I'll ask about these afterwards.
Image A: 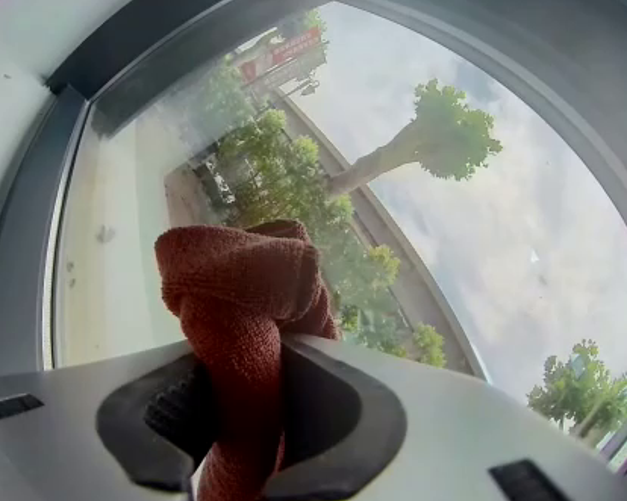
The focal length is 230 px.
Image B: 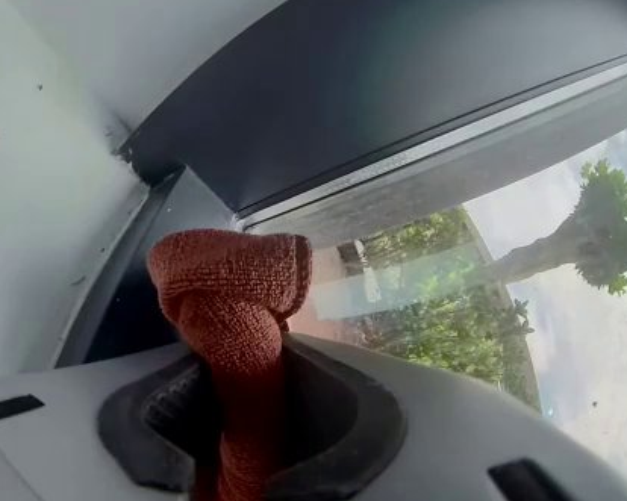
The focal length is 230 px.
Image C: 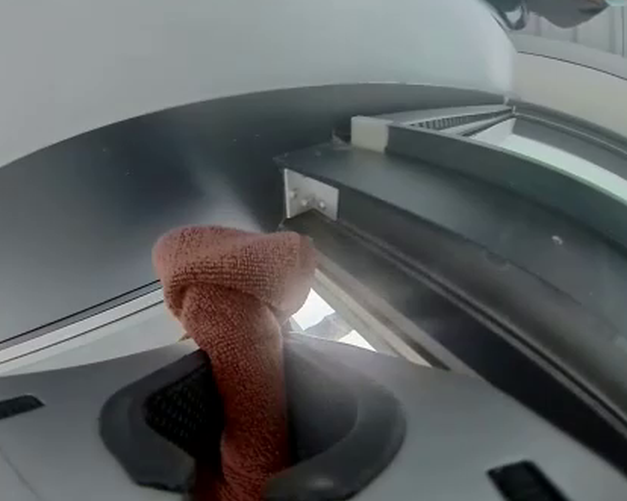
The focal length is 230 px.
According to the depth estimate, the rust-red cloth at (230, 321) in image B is 75 millimetres from the camera.
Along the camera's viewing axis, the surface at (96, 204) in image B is 120 millimetres out.
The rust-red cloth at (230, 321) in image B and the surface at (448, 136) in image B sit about 184 millimetres from each other.
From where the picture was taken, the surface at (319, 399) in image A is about 78 millimetres away.
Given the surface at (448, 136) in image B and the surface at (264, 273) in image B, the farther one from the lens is the surface at (448, 136) in image B.
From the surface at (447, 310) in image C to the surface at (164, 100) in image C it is 214 millimetres.
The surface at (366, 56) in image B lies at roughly 112 millimetres from the camera.
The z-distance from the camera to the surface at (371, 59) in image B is 114 millimetres.
